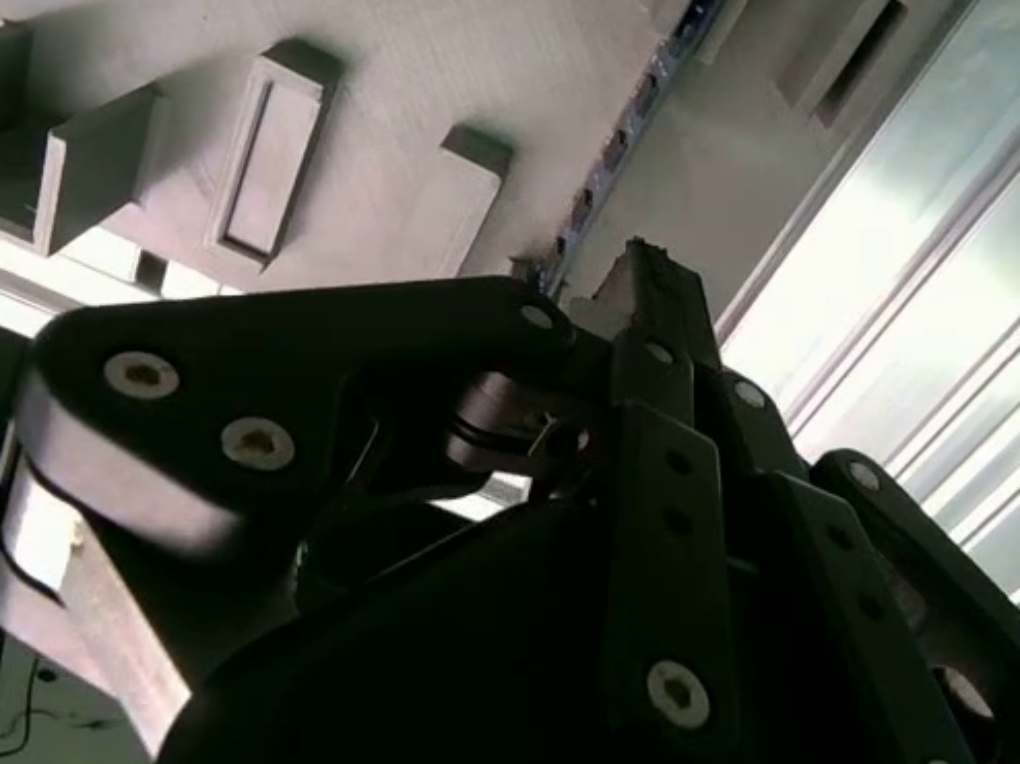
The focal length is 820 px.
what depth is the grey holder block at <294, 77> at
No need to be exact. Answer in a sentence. In camera coordinates, the grey holder block at <294, 77> has a depth of 193 mm.
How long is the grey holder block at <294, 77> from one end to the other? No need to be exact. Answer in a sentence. At its longest, the grey holder block at <294, 77> measures roughly 59 mm.
